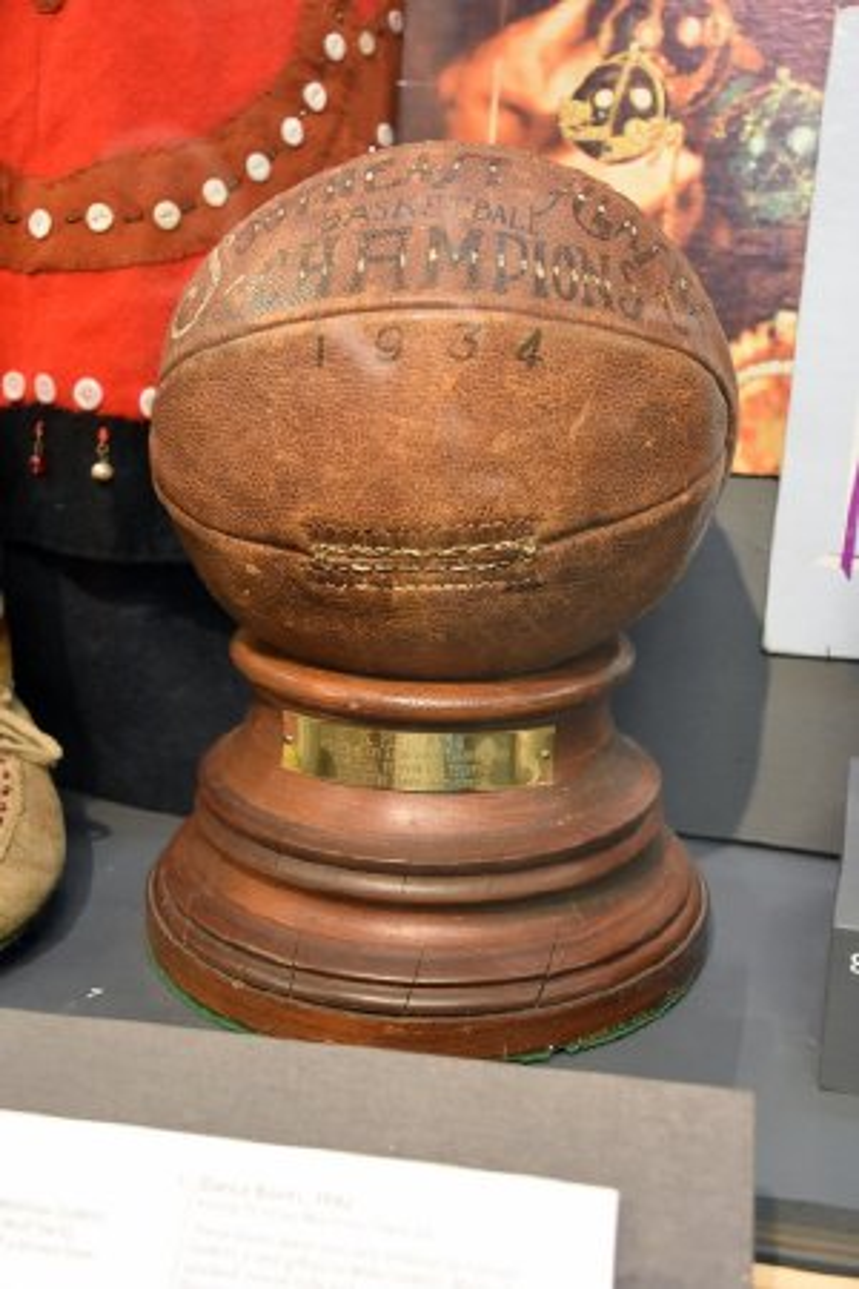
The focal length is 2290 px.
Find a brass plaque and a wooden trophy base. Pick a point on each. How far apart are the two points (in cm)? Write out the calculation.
Brass plaque: pixel (419, 757), depth: about 98.8 cm
Wooden trophy base: pixel (430, 866), depth: about 98.0 cm
Offset across the image: about 4.6 cm
Depth offset = 98.8 - 98.0 = 0.8 cm
Straight-line distance = sqrt(offset across the image^2 + depth offset^2) = sqrt(4.6^2 + 0.8^2) = 4.7 cm
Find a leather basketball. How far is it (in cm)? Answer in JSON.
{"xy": [445, 413], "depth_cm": 91.2}
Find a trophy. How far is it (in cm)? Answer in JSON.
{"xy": [433, 600], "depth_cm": 94.4}
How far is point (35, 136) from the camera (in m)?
1.119
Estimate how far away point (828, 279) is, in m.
1.165
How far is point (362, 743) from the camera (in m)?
0.996
